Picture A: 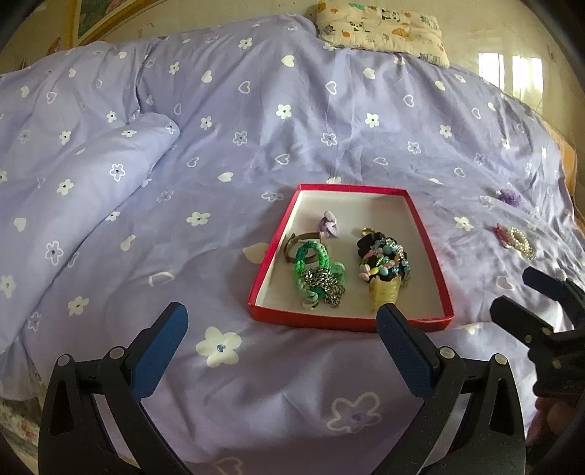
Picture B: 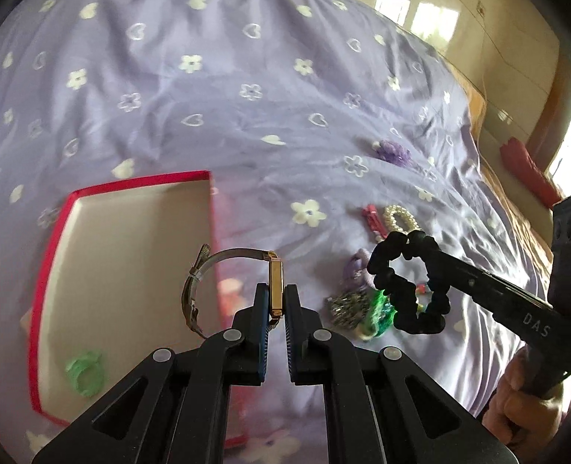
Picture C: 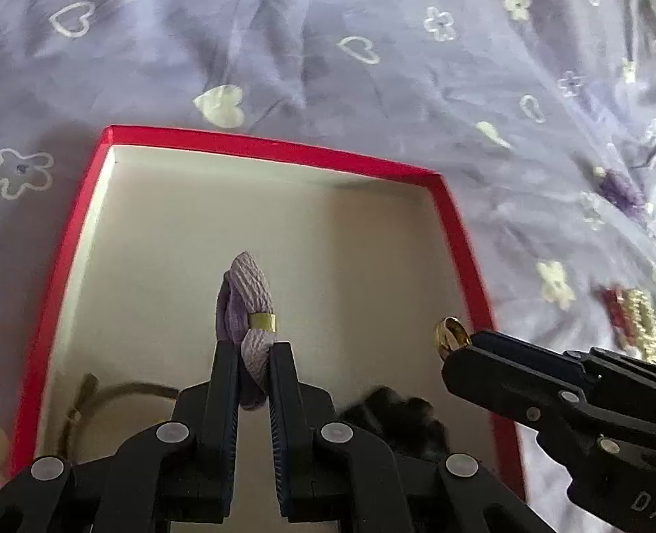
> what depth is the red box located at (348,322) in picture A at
7.6 in
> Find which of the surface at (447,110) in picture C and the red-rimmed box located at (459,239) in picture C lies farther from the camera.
The surface at (447,110) in picture C
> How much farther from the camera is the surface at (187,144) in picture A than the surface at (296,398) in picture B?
17.4 in
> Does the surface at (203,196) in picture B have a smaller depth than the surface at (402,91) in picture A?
Yes
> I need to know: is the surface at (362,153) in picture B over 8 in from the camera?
Yes
